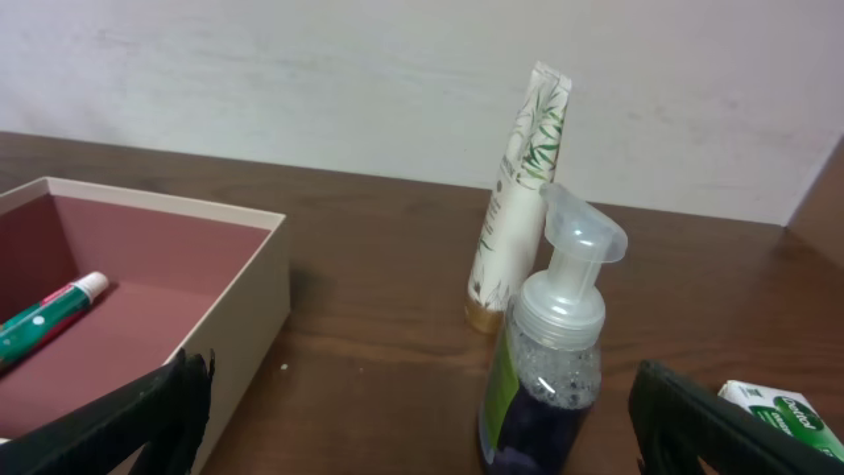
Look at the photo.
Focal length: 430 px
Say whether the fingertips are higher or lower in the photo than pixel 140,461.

In the photo, the fingertips appear higher than pixel 140,461.

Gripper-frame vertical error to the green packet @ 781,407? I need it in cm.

The gripper's vertical error to the green packet @ 781,407, expressed in its own frame, is 15.1 centimetres down.

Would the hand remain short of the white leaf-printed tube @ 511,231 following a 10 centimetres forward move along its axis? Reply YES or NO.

YES

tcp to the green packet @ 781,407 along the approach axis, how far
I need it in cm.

About 14.1 centimetres, forward only.

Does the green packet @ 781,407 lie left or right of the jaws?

Right, that's it.

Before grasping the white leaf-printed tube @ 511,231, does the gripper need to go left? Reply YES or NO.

NO

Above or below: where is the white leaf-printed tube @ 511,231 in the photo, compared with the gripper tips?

In the photo, the white leaf-printed tube @ 511,231 is above the gripper tips.

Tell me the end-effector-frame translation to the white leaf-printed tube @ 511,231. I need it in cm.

Move 6.5 centimetres to the right, 5.4 centimetres down and 21.0 centimetres forward.

